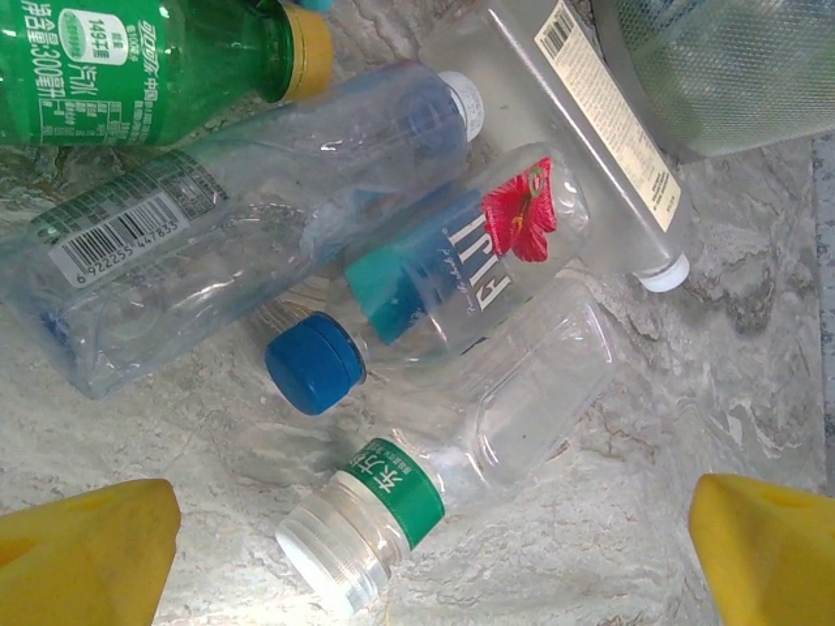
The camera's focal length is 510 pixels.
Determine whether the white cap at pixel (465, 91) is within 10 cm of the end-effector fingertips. no
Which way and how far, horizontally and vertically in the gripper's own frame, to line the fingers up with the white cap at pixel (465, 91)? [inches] The in-plane displacement from the gripper axis to the white cap at pixel (465, 91) amounts to 0.6 in right and 2.5 in up.
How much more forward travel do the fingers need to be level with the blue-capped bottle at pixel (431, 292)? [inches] Approximately 3.8 in.
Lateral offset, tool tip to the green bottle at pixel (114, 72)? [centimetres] Best guess: 7.9 cm left.
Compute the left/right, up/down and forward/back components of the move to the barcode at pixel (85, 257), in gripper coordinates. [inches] The TCP reaches the barcode at pixel (85, 257) after a tool-frame translation of 3.2 in left, 1.3 in up and 1.8 in forward.
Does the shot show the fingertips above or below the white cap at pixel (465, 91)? In the shot, the fingertips are below the white cap at pixel (465, 91).
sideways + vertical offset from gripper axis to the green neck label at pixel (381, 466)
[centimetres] Aligning the claw with the green neck label at pixel (381, 466) in the tool frame takes 1.7 cm left and 5.5 cm down.
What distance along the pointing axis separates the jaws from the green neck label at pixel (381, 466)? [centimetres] Around 7.1 cm to go.
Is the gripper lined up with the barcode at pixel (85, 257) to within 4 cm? no
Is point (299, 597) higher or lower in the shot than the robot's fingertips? In the shot, point (299, 597) appears lower than the robot's fingertips.
